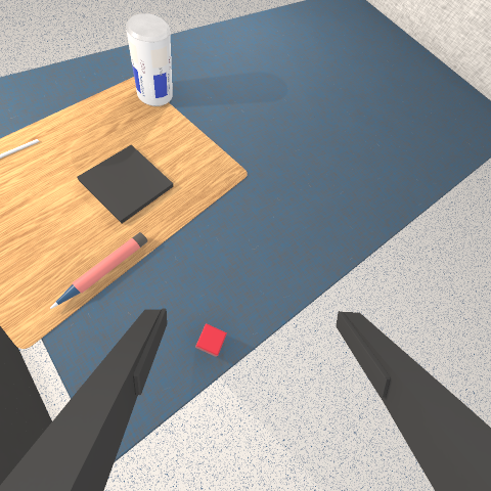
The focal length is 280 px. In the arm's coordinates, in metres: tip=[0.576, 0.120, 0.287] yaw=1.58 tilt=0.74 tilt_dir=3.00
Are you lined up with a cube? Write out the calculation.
Cube: at (211, 340)
Spot straight below the gripper: (203, 352)
Gap right in the image ~ 0.007 m
Gap up in the image ~ 0.014 m
Image right, in the arm's axes = (cos(yaw), sin(yaw)) = (cos(1.58), sin(1.58)) = (-0.009, 1.000)
Image up, in the arm's axes = (-sin(yaw), cos(yaw)) = (-1.000, -0.009)
Move = gap right * image right + gap up * image up = 0.007 * (-0.009, 1.000) + 0.014 * (-1.000, -0.009) = (-0.014, 0.007) m
Goal = tip + move = (0.576, 0.120) + (-0.014, 0.007) = (0.562, 0.127) m
Length of the move = sqrt((-0.014)**2 + 0.007**2) = 0.016 m
Lined up (within 0.02 m)? 0.016 < 0.02, so yes
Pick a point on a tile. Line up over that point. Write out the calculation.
Tile: at (125, 183)
Spot straight below the gripper: (203, 352)
Gap right in the image ~ -0.137 m
Gap up in the image ~ 0.245 m
Image right, in the arm's axes = (cos(yaw), sin(yaw)) = (cos(1.58), sin(1.58)) = (-0.009, 1.000)
Image up, in the arm's axes = (-sin(yaw), cos(yaw)) = (-1.000, -0.009)
Move = gap right * image right + gap up * image up = -0.137 * (-0.009, 1.000) + 0.245 * (-1.000, -0.009) = (-0.244, -0.139) m
Goal = tip + move = (0.576, 0.120) + (-0.244, -0.139) = (0.332, -0.019) m
Length of the move = sqrt((-0.244)**2 + (-0.139)**2) = 0.281 m
Lined up to begin with (within 0.02 m)? 0.281 >= 0.02, so no
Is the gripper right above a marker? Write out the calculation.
Marker: at (102, 268)
Spot straight below the gripper: (203, 352)
Gap right in the image ~ -0.141 m
Gap up in the image ~ 0.101 m
Image right, in the arm's axes = (cos(yaw), sin(yaw)) = (cos(1.58), sin(1.58)) = (-0.009, 1.000)
Image up, in the arm's axes = (-sin(yaw), cos(yaw)) = (-1.000, -0.009)
Move = gap right * image right + gap up * image up = -0.141 * (-0.009, 1.000) + 0.101 * (-1.000, -0.009) = (-0.100, -0.142) m
Goal = tip + move = (0.576, 0.120) + (-0.100, -0.142) = (0.476, -0.022) m
Length of the move = sqrt((-0.100)**2 + (-0.142)**2) = 0.174 m
Lined up (within 0.02 m)? 0.174 >= 0.02, so no
